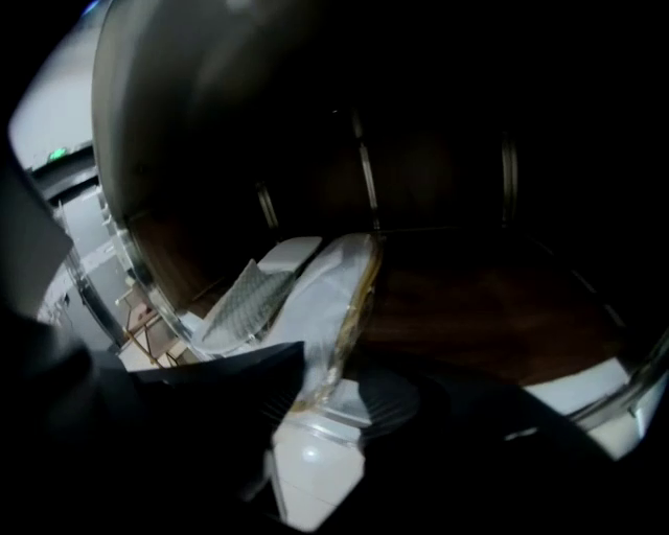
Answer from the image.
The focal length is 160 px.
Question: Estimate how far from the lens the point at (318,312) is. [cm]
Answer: 12.5

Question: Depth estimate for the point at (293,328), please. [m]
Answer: 0.125

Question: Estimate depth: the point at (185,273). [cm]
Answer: 29.0

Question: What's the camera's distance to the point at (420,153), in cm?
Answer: 28.3

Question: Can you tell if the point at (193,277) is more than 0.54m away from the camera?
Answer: No.

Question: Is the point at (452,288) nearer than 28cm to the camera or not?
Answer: Yes.

